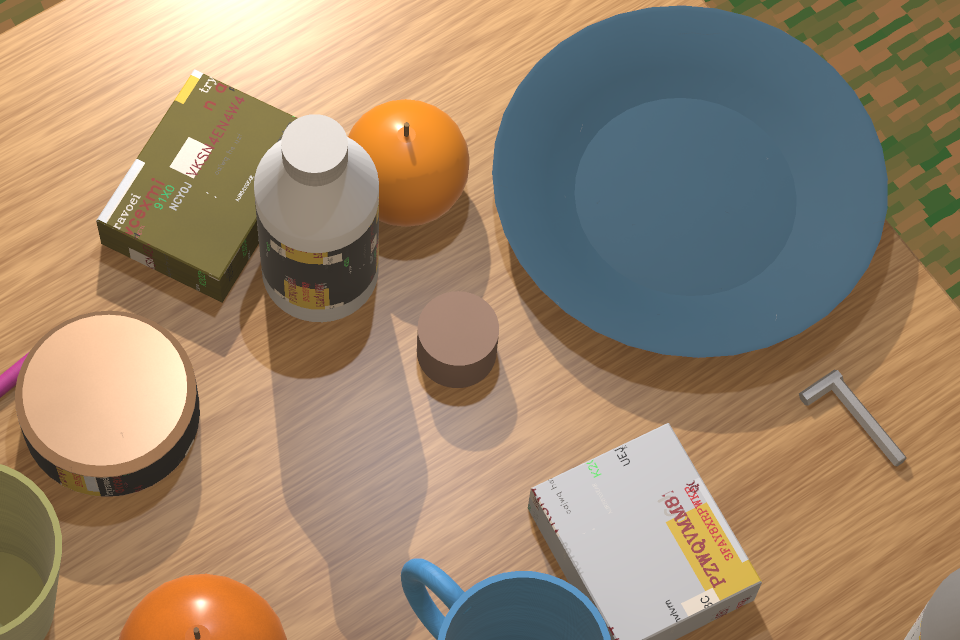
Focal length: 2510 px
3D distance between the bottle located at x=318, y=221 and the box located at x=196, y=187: 0.1 m
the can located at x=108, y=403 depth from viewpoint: 1.2 m
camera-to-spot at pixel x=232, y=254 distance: 1.2 m
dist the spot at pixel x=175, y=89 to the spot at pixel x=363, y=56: 0.1 m
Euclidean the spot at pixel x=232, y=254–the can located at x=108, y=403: 0.1 m
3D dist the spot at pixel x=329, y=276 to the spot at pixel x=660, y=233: 0.2 m
